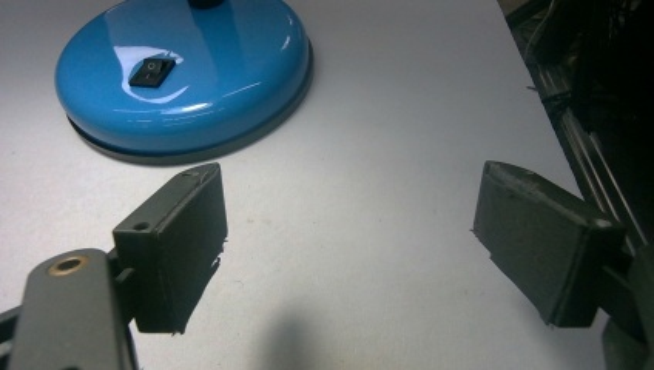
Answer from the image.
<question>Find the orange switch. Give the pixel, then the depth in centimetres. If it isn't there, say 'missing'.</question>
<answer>missing</answer>
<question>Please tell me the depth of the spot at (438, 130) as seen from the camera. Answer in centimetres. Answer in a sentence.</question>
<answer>In this image, the depth of the spot at (438, 130) is roughly 17.2 cm.</answer>
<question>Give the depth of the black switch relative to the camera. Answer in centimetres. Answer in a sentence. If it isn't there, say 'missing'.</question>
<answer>The camera is separated from the black switch by 16.3 cm.</answer>
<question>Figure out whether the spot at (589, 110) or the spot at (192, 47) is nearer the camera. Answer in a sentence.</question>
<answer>Comparing how far the spot at (192, 47) and the spot at (589, 110) are from the camera, the nearer is the spot at (192, 47).</answer>
